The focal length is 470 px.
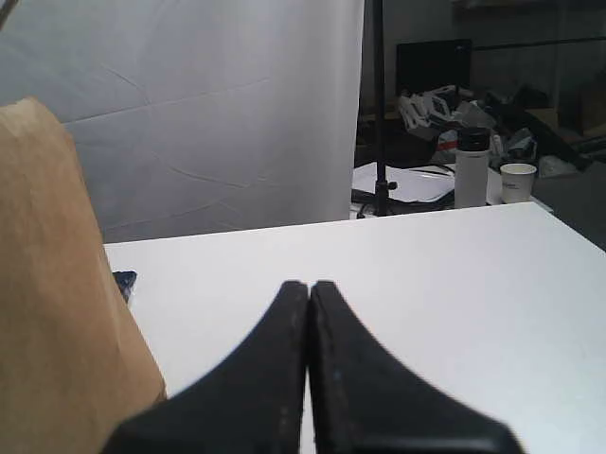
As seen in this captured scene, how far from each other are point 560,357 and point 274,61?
2.365 ft

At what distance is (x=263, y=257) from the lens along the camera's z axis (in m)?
0.647

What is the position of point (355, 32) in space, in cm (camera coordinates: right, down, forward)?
(10.4, -34.0, 91.1)

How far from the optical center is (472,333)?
1.539 feet

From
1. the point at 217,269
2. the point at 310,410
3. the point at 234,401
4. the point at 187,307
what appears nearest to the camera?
the point at 234,401

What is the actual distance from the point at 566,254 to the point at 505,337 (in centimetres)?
20.7

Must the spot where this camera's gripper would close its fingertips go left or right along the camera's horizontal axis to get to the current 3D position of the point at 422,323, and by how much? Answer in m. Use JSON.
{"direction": "right", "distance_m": 0.124}

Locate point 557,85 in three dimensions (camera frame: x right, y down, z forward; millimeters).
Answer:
(1605, -770, 2967)

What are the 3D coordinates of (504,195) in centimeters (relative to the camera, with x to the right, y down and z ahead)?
(46.1, -2.8, 107.2)

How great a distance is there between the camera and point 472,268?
58.4 centimetres

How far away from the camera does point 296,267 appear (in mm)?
616

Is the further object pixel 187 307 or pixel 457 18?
pixel 457 18

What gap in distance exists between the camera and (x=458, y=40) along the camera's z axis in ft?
9.980

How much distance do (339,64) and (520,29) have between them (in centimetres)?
250.3

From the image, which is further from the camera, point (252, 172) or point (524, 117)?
point (524, 117)

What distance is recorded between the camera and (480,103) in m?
2.869

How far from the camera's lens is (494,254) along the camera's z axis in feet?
2.010

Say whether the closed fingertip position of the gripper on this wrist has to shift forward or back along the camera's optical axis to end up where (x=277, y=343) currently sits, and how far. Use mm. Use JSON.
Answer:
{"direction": "back", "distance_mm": 37}

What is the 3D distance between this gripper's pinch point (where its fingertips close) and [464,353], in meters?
0.372

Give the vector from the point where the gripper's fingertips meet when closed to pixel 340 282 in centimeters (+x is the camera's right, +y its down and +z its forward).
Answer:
(4.5, 5.8, 45.4)

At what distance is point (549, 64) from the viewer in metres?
2.940

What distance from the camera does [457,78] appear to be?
3112mm

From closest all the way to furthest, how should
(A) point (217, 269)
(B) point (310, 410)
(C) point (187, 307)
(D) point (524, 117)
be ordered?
(B) point (310, 410) → (C) point (187, 307) → (A) point (217, 269) → (D) point (524, 117)

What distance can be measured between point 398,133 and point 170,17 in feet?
7.284

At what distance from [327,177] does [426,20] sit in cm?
247.2

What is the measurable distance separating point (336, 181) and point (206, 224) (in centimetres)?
31.8
